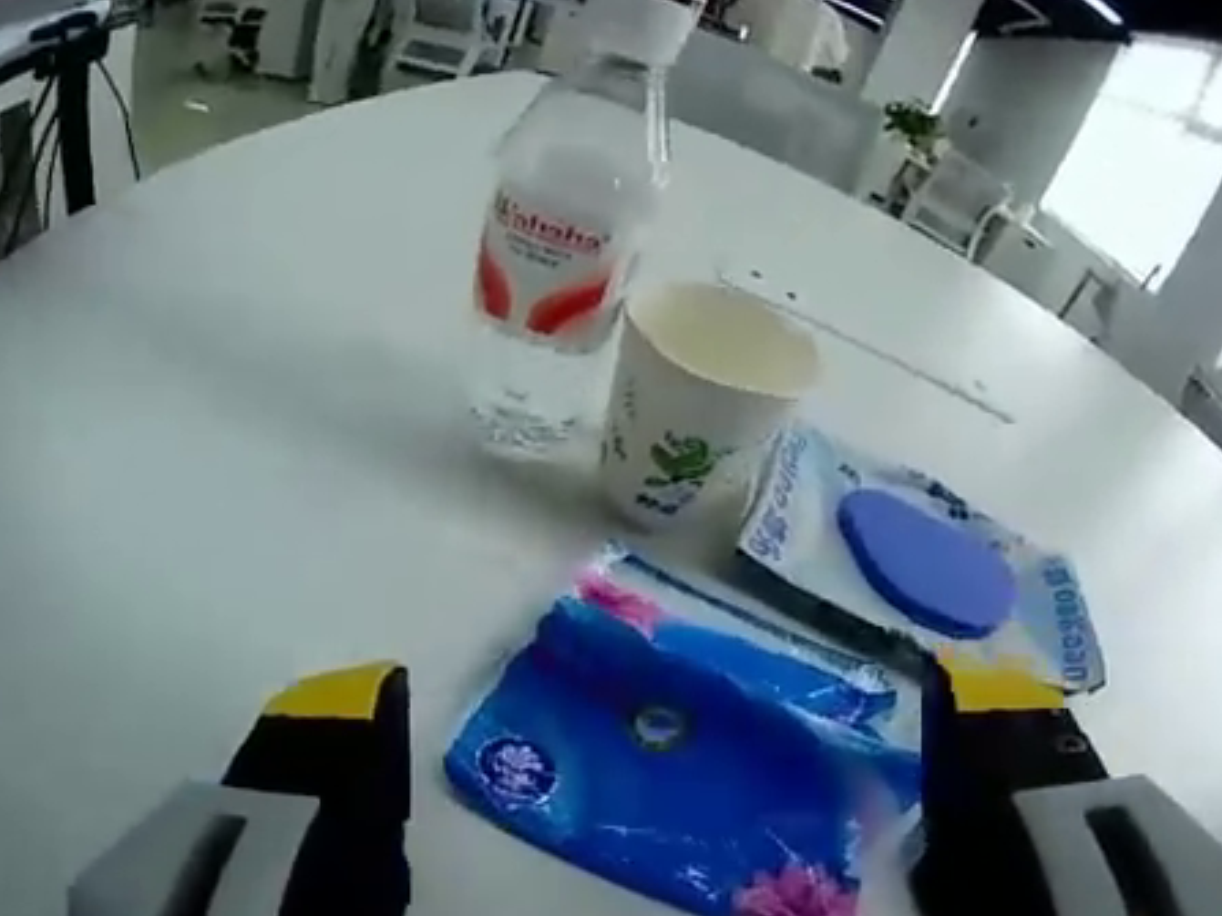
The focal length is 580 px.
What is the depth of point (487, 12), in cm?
225.1
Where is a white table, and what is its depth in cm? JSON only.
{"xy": [184, 397], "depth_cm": 18.1}
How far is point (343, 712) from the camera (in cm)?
8.0
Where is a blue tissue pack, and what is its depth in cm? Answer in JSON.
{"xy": [676, 739], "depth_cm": 14.7}
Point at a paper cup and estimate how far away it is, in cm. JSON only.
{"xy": [703, 403], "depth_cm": 17.8}
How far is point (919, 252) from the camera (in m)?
0.793
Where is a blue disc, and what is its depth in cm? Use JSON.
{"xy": [922, 561], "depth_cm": 24.7}
